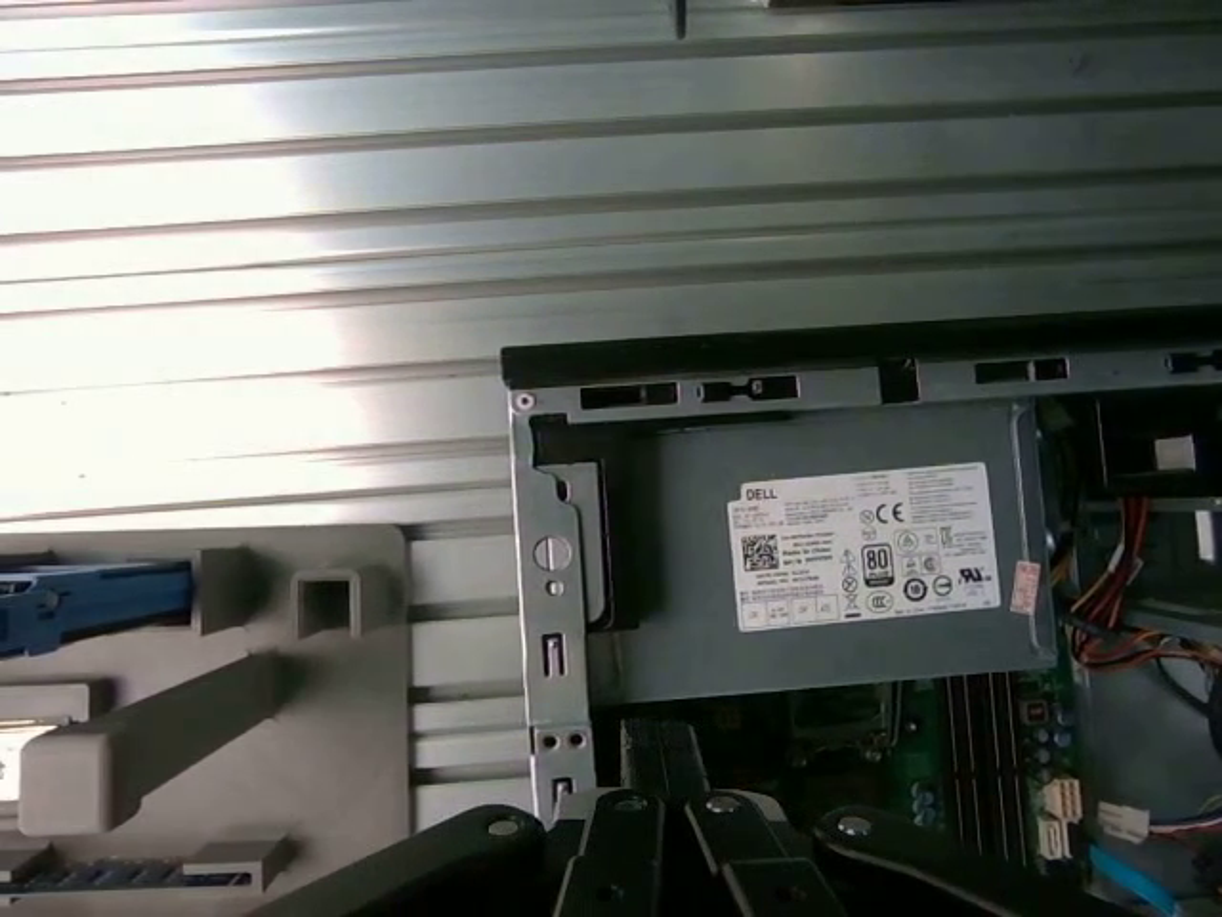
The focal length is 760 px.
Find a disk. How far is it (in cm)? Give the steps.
Pixel: (96, 595)
Endpoints: (92, 564), (98, 632)
Span in the image = √((98 − 92)² + (632 − 564)²) = 68 px
True span ≈ 2.4 cm
Distance = focal length × true span ÷ span in the image = 760 × 2.4 ÷ 68 = 26.8 cm
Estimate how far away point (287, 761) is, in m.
0.360
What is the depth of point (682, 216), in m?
0.384
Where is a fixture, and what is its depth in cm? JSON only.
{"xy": [289, 709], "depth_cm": 36.1}
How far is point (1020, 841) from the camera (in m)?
0.350
